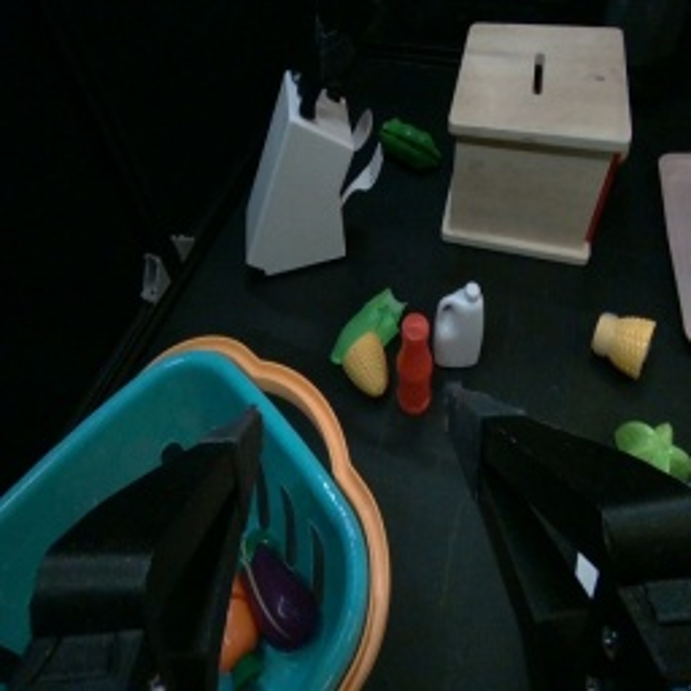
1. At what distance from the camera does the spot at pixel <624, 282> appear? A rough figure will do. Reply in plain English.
I'd say 388mm.
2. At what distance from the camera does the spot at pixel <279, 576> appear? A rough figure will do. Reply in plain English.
I'd say 254mm.
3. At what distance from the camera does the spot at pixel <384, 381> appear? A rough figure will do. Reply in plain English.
I'd say 352mm.
